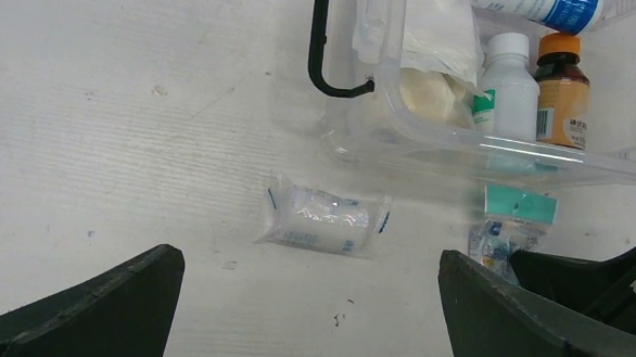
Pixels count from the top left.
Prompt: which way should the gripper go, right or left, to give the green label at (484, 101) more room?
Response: left

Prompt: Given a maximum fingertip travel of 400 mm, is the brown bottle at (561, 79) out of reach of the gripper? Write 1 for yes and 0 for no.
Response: 0

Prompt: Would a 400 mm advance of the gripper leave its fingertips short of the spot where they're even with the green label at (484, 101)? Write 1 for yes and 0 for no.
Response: 0

